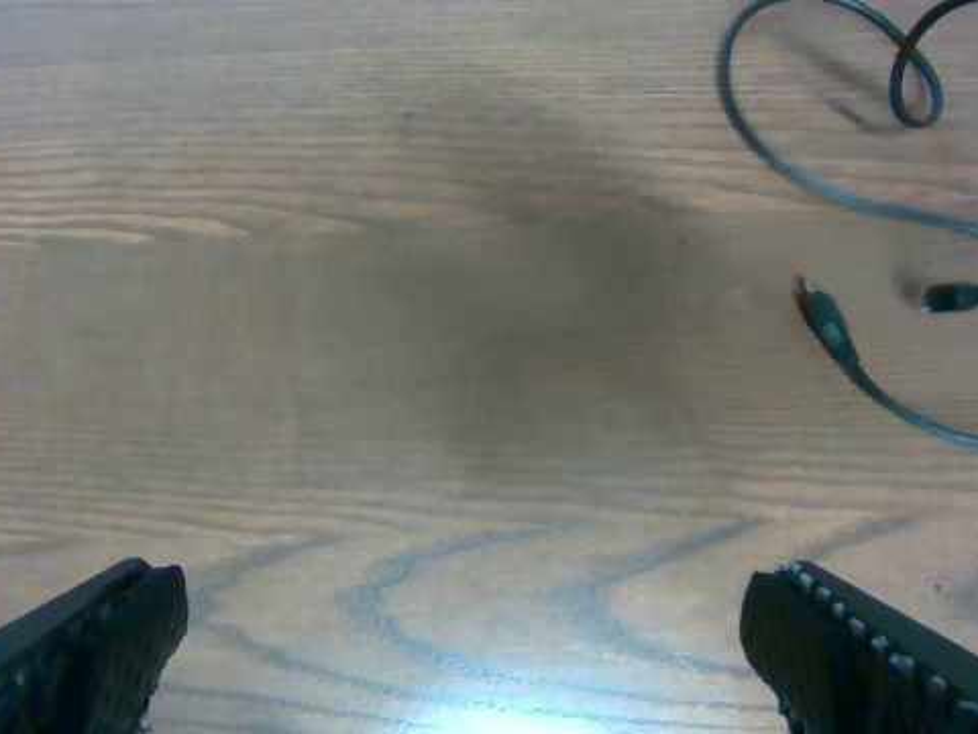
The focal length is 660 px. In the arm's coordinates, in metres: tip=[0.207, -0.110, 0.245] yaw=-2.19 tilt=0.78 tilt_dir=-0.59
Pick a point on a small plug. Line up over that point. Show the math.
Small plug: pixel (950, 296)
Spot straight below the gripper: (482, 592)
Error right in the image ≈ 0.261 m
Error up in the image ≈ 0.157 m
Image right, in the arm's axes = (cos(yaw), sin(yaw)) = (cos(-2.19), sin(-2.19)) = (-0.580, -0.814)
Image up, in the arm's axes = (-sin(yaw), cos(yaw)) = (0.814, -0.580)
Move = error right * image right + error up * image up = 0.261 * (-0.580, -0.814) + 0.157 * (0.814, -0.580) = (-0.024, -0.304) m
Target = tip + move = (0.207, -0.110) + (-0.024, -0.304) = (0.183, -0.414) m
Distance to move = sqrt((-0.024)^2 + (-0.304)^2) = 0.305 m
Lined up to begin with (within 0.02 m)? 0.305 >= 0.02, so no
